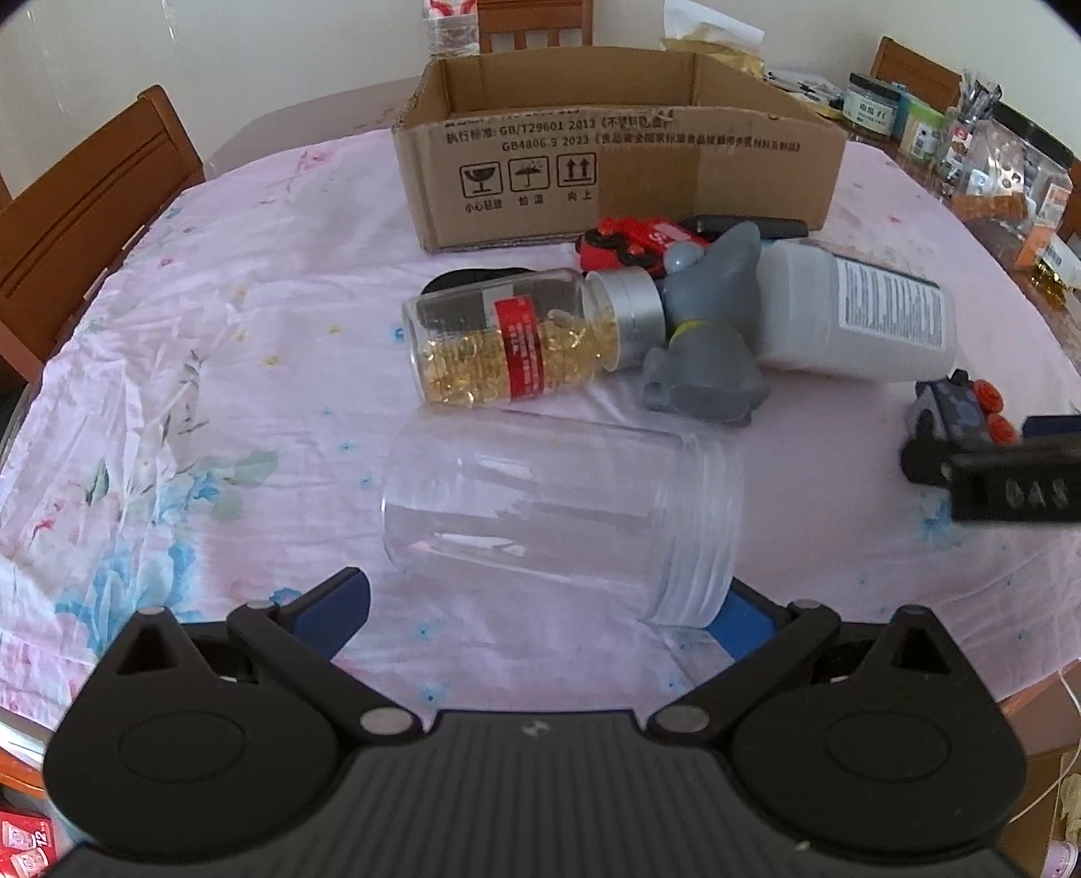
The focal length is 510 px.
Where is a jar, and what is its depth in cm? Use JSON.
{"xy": [531, 333], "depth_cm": 16.4}
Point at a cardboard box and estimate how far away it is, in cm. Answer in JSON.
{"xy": [531, 144], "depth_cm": 21.1}
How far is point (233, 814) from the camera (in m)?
0.036
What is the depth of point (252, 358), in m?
0.218
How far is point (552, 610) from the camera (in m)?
0.149
